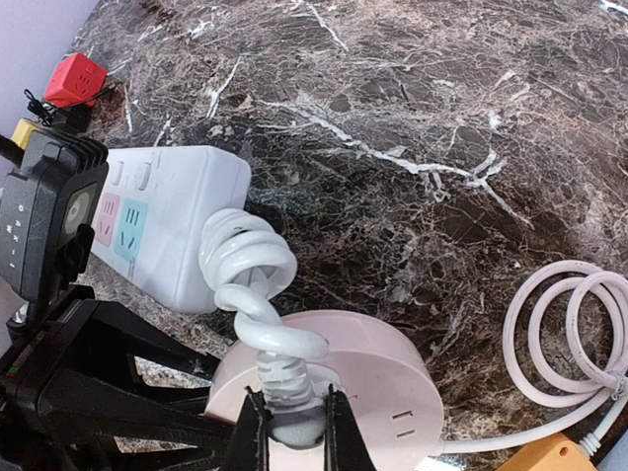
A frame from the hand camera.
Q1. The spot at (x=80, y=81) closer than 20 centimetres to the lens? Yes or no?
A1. no

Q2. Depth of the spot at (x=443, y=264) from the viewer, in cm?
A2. 19.8 centimetres

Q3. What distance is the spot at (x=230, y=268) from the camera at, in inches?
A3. 4.2 inches

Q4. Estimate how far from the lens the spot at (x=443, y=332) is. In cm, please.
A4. 18.9 centimetres

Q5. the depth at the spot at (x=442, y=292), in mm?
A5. 195 millimetres

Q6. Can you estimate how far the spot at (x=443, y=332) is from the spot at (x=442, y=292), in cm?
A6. 2.4 centimetres

